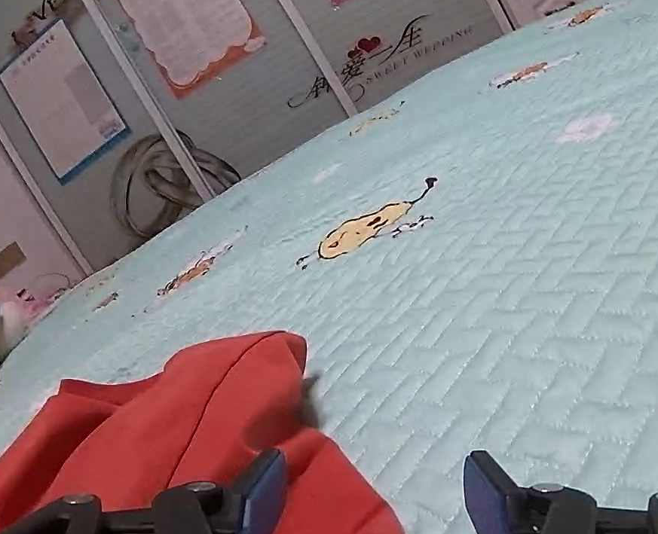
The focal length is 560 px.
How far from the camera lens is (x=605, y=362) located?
0.615ft

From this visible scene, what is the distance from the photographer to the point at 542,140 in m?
0.440

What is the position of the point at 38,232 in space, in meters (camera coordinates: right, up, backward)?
(-1.299, 0.182, -2.282)

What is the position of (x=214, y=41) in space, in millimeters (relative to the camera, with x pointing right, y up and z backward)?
(-462, 899, -2083)

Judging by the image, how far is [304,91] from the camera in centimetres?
213.6

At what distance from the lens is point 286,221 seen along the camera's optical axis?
67.1cm

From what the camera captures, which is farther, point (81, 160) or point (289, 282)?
point (81, 160)

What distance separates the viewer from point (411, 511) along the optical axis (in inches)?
6.92

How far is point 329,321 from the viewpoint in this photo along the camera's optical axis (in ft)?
1.177

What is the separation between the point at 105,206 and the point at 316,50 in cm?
111.1

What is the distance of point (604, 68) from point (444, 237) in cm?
34.1

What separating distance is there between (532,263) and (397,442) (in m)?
0.125

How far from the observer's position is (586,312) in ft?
0.724

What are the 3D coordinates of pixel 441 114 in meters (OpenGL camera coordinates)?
(0.149, 0.211, -0.743)

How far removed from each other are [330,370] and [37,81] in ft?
7.900

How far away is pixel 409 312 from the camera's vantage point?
0.310 metres

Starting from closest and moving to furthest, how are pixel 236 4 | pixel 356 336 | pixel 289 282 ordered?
pixel 356 336, pixel 289 282, pixel 236 4

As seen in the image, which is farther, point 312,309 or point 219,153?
point 219,153

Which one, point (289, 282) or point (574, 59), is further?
point (574, 59)

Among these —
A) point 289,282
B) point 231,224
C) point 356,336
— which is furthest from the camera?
point 231,224

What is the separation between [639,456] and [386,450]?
0.339 feet

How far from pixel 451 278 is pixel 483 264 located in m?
0.021

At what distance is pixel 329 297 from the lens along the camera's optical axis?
0.398m
